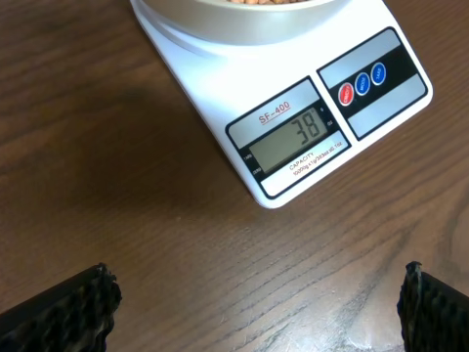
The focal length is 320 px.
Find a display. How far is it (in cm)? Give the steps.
Location: (294, 136)
Opposite edges: (257, 160), (321, 120)
Size in the image = sqrt((321 - 257)^2 + (160 - 120)^2) = 75 px
True size ≈ 5.1 cm
Distance = focal length * true size / size in the image = 320 * 5.1 / 75 = 21.8 cm
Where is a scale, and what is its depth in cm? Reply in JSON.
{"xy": [301, 98], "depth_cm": 20.8}
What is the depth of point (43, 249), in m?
0.191
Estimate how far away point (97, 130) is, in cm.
20.5
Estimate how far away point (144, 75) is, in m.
0.214
